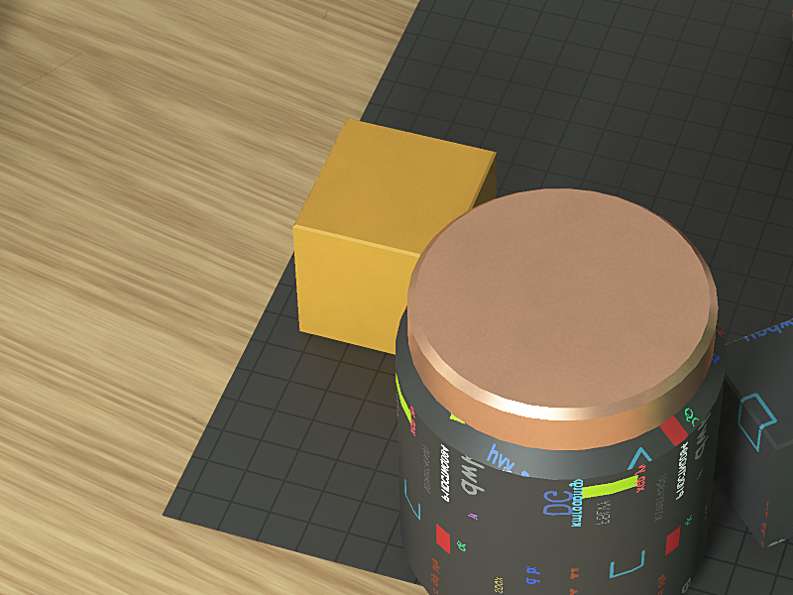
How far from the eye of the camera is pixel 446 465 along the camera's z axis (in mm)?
661

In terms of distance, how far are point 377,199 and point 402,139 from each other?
24 millimetres

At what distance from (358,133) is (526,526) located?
0.500 feet

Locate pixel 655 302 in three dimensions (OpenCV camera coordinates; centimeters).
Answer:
(6.2, 0.1, 65.6)

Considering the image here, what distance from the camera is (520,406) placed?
2.087 feet

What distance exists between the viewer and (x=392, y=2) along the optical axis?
870 millimetres

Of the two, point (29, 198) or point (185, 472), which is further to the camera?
point (29, 198)

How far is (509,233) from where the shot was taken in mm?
672

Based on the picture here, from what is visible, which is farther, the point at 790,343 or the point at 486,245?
the point at 790,343

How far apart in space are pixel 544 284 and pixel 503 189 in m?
0.16

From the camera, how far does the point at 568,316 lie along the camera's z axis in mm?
654

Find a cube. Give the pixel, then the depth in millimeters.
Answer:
[379, 226], 744 millimeters

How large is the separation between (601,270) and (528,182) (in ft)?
0.51

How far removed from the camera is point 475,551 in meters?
0.68

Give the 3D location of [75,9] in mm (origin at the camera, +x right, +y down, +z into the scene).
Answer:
(-101, -91, 870)

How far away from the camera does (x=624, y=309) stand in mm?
655

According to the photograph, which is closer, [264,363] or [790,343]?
[790,343]

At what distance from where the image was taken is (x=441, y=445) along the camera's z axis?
65.7 centimetres
